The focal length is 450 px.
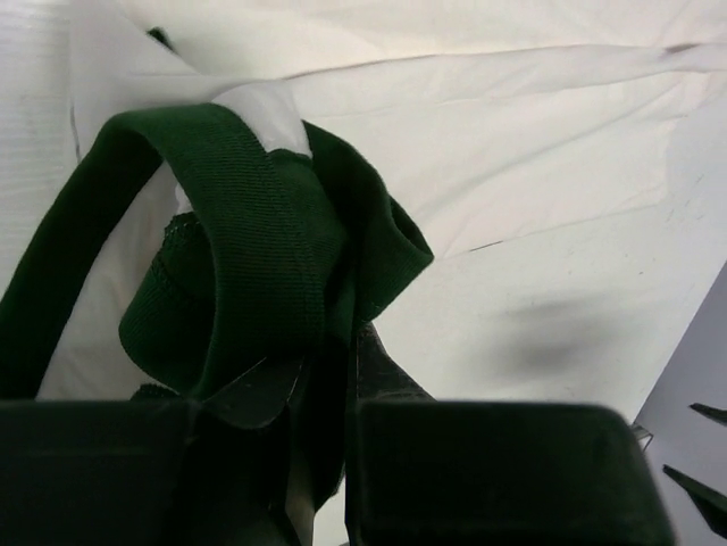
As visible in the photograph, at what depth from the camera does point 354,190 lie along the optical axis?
153 mm

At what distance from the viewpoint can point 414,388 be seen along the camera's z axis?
0.287 feet

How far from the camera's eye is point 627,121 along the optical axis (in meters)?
0.369

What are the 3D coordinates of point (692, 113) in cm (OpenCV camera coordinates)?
(31.0, -15.0, 40.5)

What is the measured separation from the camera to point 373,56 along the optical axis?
0.802ft

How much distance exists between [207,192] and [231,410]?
0.067m

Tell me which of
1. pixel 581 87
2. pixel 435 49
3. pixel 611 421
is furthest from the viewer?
pixel 581 87

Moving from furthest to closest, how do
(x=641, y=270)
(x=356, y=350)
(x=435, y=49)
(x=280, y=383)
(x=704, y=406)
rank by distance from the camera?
(x=641, y=270) > (x=704, y=406) > (x=435, y=49) > (x=356, y=350) > (x=280, y=383)

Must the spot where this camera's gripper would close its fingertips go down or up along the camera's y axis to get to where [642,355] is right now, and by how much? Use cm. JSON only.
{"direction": "down", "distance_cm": 9.2}

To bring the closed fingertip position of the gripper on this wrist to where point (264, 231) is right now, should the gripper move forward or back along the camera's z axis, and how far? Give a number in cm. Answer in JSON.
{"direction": "back", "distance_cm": 3.0}

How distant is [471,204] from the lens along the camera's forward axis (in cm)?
32.9

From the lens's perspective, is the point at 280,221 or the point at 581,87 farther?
the point at 581,87

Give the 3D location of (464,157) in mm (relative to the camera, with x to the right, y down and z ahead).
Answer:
(75, -82, 305)

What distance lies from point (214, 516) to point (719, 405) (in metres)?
0.853

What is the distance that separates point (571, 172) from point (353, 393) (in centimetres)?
35.0

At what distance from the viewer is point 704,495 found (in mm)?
269

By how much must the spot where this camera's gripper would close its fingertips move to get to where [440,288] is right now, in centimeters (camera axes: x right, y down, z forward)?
(7.4, -0.8, 21.1)

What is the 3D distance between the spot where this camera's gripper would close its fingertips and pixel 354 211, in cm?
4.0

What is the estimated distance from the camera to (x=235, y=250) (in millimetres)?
116

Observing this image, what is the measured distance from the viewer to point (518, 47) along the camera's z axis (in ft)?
0.935

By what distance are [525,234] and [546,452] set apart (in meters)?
0.371

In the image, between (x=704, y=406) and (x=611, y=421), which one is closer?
(x=611, y=421)

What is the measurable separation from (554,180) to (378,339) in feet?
0.981

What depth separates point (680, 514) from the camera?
731mm

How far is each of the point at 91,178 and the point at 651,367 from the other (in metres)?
0.752

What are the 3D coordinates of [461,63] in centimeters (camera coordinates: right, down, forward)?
(6.5, -13.1, 27.1)

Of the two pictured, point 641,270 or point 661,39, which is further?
point 641,270
